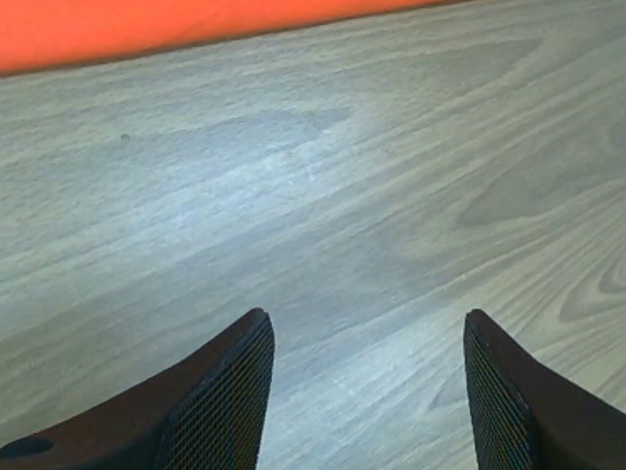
- Camera distance of pixel (363, 412)? Report lengths in centimetres.
= 26.3
- I'm wondering how far pixel (459, 366) is from pixel (324, 460). Report lengths in centimetres.
= 7.5
- Tell me the distance between pixel (363, 412) and pixel (301, 368). Report lengths in centimetres.
= 3.3
- What distance is there between pixel (479, 227) and pixel (385, 98)? Report lengths in centimetres.
= 7.5
